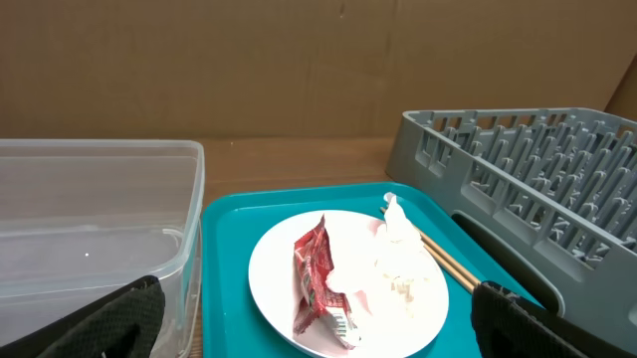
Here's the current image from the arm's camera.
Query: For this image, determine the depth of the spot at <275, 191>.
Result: Roughly 422 millimeters
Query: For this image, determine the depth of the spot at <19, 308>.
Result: Roughly 171 millimeters
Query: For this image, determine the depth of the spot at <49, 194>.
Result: Roughly 317 millimeters
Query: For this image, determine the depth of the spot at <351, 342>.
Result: Roughly 257 millimeters
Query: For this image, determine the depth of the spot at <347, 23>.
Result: Roughly 549 millimeters
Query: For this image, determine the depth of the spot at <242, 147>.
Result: Roughly 571 millimeters
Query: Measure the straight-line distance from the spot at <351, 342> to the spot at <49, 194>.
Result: Roughly 322 millimeters
